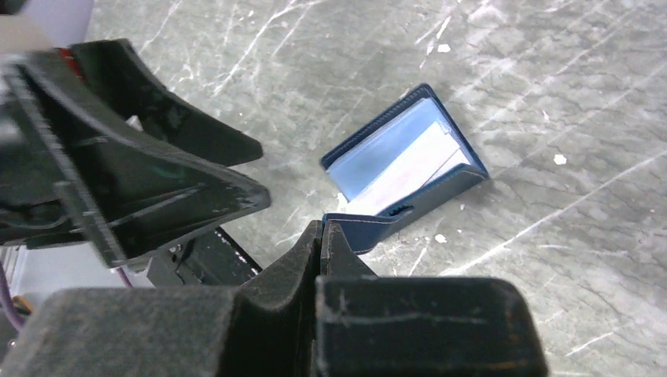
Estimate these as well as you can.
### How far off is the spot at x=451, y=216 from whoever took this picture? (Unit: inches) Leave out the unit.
9.9

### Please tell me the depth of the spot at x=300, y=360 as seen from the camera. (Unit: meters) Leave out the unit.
0.062

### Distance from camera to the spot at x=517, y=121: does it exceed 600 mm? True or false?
false

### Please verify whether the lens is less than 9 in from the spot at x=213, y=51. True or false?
false

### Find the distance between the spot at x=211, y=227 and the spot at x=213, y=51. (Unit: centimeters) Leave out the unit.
26.2

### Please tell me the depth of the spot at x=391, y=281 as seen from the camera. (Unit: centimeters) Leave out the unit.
3.4

